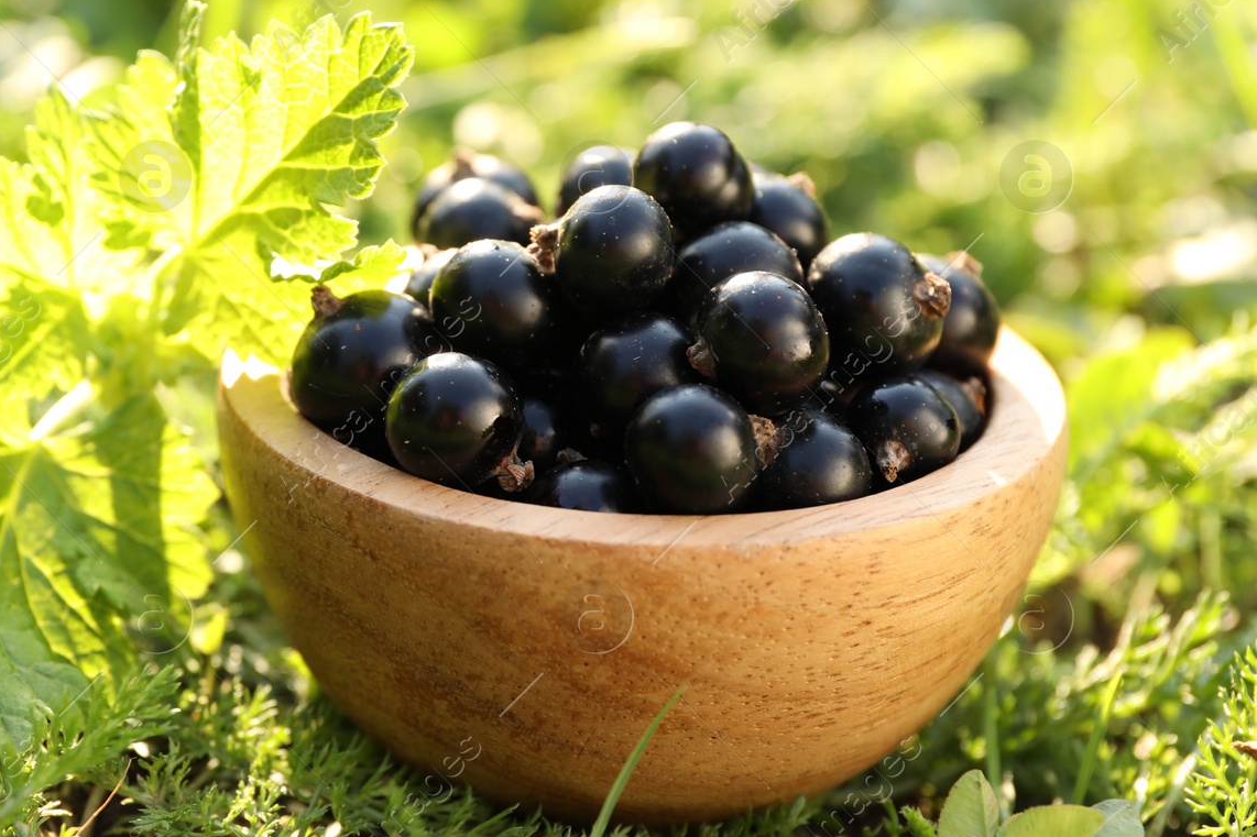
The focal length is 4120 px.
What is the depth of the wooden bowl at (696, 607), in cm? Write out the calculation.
Endpoints: (227, 495), (1065, 469)
Actual size ≈ 7.5 cm
Size in pixels = √((1065 − 227)² + (495 − 469)²) = 838 px
Distance = focal length × actual size / size in pixels = 4120 × 7.5 / 838 = 36.9 cm
